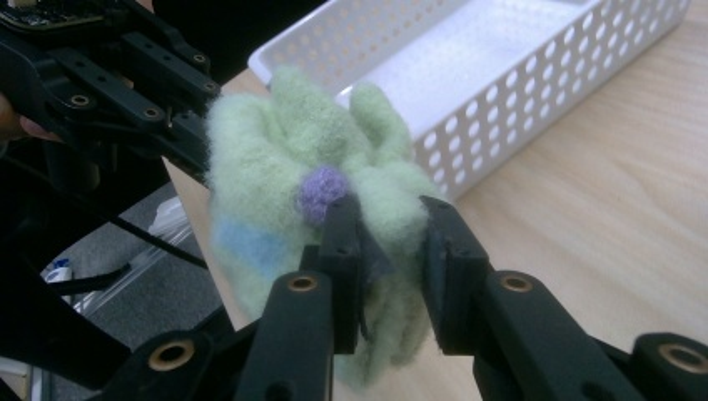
point column 470, row 161 depth (from camera) (inches) = 8.9
direct distance point column 339, row 304–point column 667, row 67 (inches) = 12.1
nearest to cam (point column 510, row 71|point column 667, row 67) = point column 510, row 71
est. distance point column 470, row 161 to point column 89, row 45 (inches) = 8.1
point column 293, row 186 distance to camera (inches) = 3.4
